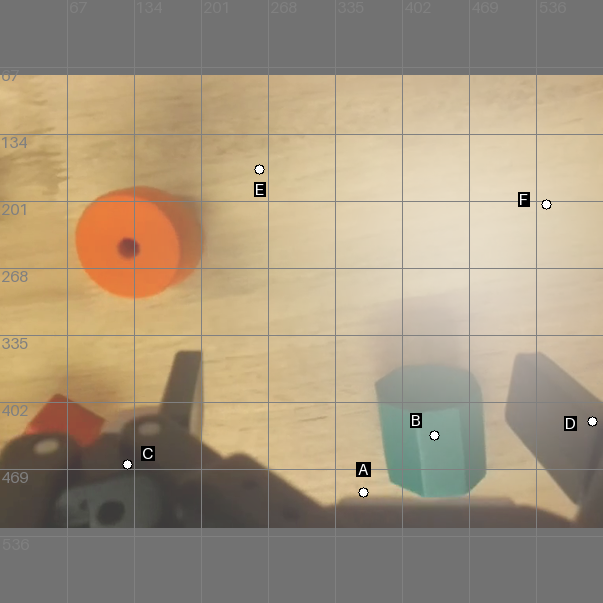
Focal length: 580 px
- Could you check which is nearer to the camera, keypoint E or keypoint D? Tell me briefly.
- Keypoint D, I think.
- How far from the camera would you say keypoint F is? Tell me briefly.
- 0.222 meters, roughly.
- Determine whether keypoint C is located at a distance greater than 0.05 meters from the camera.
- yes
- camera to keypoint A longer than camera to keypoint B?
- yes
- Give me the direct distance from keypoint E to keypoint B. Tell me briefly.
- 0.117 meters
